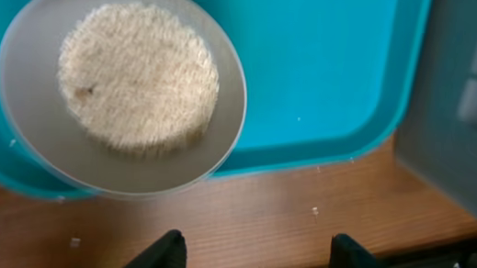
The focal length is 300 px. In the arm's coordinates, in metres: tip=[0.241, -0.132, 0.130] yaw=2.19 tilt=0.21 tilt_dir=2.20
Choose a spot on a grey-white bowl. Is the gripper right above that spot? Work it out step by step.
Grey-white bowl: pixel (51, 133)
Where the gripper would land: (223, 122)
Gap right in the image ≈ -0.099 m
Gap up in the image ≈ 0.001 m
Image right, in the arm's axes = (cos(yaw), sin(yaw)) = (cos(2.19), sin(2.19)) = (-0.580, 0.814)
Image up, in the arm's axes = (-sin(yaw), cos(yaw)) = (-0.814, -0.580)
Move = gap right × image right + gap up × image up = -0.099 × (-0.580, 0.814) + 0.001 × (-0.814, -0.580) = (0.057, -0.081) m
Target = tip + move = (0.241, -0.132) + (0.057, -0.081) = (0.298, -0.213) m
Distance to move = √(0.057² + (-0.081)²) = 0.099 m
Lined up (within 0.02 m)? 0.099 ≥ 0.02, so no
